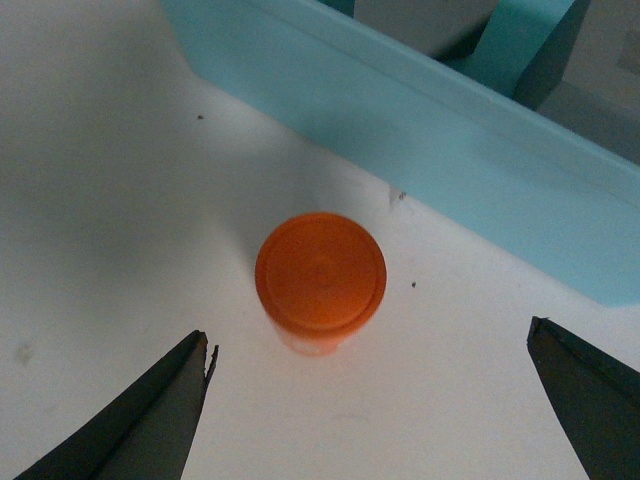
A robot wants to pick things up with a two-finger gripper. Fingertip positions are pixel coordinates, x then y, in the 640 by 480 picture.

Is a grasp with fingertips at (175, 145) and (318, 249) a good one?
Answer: No

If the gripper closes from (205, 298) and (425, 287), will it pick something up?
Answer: Yes

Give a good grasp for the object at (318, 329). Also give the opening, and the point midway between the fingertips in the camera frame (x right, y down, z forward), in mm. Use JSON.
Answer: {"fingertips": [[235, 277], [398, 309]], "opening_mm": 67, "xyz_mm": [-1, 20, 162]}

